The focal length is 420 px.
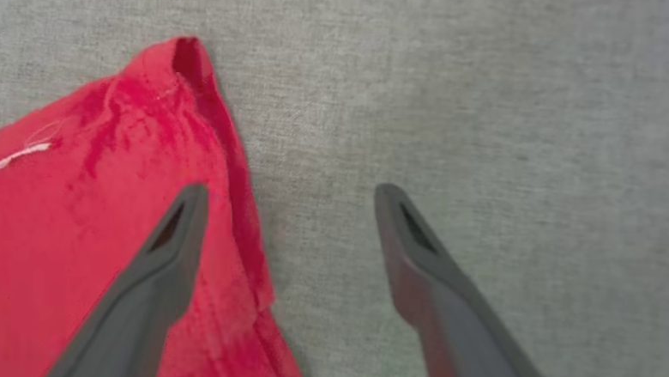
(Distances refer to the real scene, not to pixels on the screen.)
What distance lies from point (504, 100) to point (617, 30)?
4.0 cm

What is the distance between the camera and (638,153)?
13.7cm

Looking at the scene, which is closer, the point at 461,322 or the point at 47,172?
the point at 461,322

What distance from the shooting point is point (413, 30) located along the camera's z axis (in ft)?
0.45

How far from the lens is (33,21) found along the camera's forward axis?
0.469 feet

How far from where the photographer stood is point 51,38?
0.468ft

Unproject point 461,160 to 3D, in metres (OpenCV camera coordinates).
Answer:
(0.040, -0.009, 0.139)

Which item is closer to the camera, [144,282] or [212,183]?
[144,282]

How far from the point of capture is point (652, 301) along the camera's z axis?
0.14 meters

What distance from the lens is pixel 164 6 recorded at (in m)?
0.14

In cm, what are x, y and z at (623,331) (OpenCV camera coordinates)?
(9.1, 4.5, 14.2)

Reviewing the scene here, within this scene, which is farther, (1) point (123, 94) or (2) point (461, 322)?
(1) point (123, 94)

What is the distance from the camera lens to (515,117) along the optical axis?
0.14 metres

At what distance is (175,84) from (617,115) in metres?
0.14

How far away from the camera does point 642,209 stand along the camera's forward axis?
0.454ft

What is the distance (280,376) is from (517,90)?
0.402ft

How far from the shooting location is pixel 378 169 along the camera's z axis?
14.0 centimetres

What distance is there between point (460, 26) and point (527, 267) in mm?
80

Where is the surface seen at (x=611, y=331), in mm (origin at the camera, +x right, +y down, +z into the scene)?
(87, 45, 142)

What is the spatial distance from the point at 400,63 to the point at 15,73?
0.471 feet
